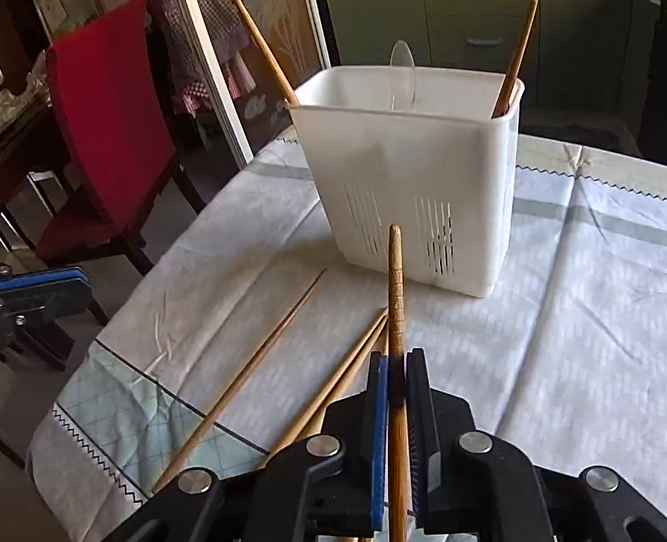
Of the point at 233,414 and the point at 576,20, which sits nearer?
the point at 233,414

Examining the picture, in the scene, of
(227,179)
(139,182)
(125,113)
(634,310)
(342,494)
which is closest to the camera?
(342,494)

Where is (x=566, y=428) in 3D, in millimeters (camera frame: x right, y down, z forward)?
(146, 103, 216)

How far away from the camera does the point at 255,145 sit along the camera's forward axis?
43.32 inches

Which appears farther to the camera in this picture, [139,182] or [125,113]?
[139,182]

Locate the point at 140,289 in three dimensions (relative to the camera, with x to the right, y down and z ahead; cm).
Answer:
(-21.2, 2.0, 41.1)

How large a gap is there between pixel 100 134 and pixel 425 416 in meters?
1.120

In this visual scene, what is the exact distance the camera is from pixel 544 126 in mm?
1569

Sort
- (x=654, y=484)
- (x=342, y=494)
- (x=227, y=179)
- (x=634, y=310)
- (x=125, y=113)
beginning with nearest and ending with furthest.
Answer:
(x=342, y=494)
(x=654, y=484)
(x=634, y=310)
(x=125, y=113)
(x=227, y=179)

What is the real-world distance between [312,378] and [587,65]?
69.54 inches

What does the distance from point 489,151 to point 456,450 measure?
6.47 inches

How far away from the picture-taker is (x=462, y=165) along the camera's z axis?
0.210 m

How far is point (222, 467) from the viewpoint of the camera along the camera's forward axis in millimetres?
262

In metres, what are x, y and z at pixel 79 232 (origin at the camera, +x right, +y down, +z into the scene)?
(-0.784, -0.113, 1.072)

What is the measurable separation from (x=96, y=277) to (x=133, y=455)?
169.7 cm

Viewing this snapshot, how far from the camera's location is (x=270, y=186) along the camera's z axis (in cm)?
46.9

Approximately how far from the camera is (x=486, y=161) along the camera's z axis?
0.656 feet

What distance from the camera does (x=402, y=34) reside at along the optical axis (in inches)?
58.27

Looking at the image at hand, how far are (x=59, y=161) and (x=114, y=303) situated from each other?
2.958ft

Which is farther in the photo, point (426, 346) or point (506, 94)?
point (426, 346)

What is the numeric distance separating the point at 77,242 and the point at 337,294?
109.4 cm

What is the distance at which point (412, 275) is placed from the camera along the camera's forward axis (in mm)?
319

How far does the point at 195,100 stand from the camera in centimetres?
127.6
